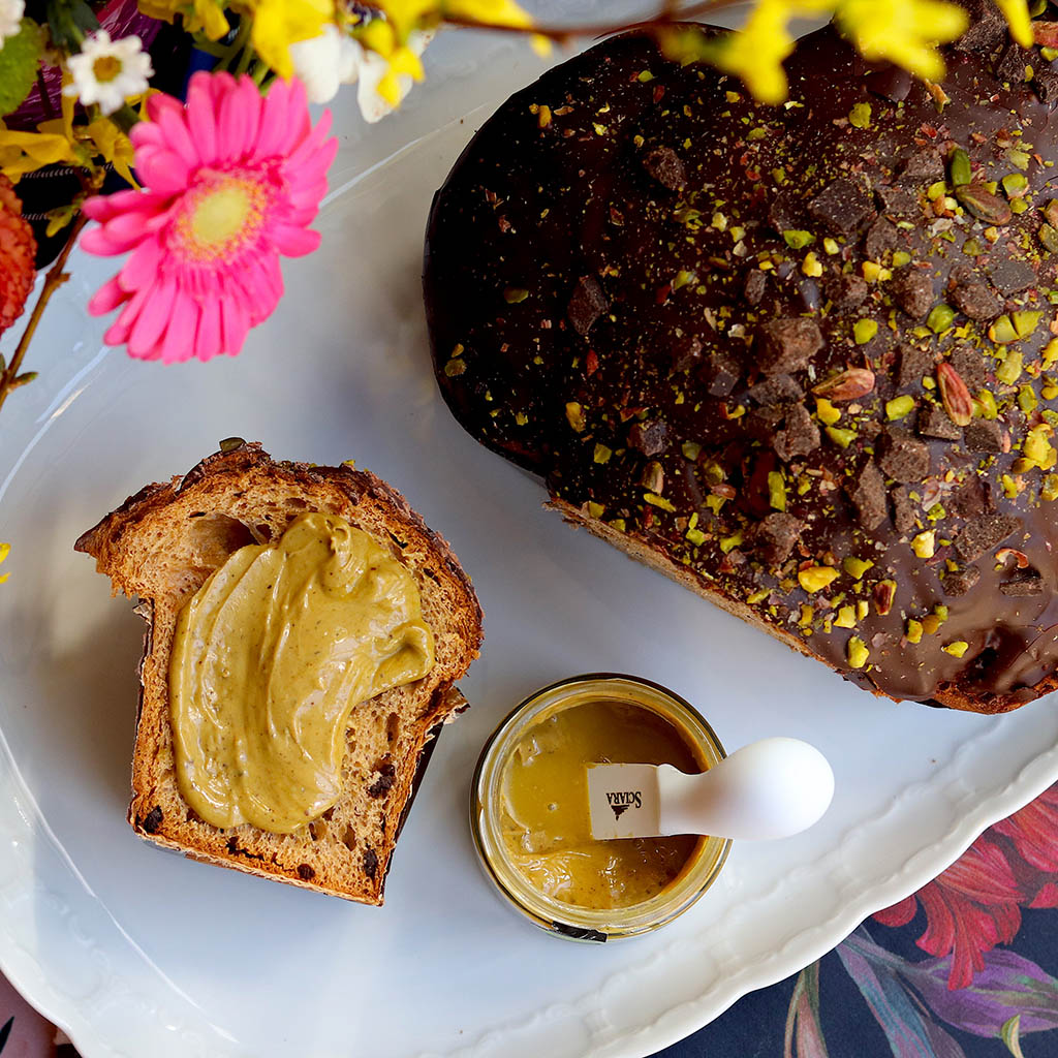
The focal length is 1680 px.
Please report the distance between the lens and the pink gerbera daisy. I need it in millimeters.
In camera coordinates, the pink gerbera daisy has a depth of 329 mm.
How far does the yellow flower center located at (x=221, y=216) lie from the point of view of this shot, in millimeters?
The distance between the lens and the yellow flower center located at (x=221, y=216) is 330 mm.
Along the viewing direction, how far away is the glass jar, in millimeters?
The glass jar lies at roughly 510 mm from the camera.
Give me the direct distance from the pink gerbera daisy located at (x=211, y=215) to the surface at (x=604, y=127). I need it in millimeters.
The pink gerbera daisy located at (x=211, y=215) and the surface at (x=604, y=127) sit about 159 mm from each other.
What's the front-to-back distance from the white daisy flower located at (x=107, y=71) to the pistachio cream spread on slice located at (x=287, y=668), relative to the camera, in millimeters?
The depth offset of the pistachio cream spread on slice located at (x=287, y=668) relative to the white daisy flower located at (x=107, y=71) is 146 mm.
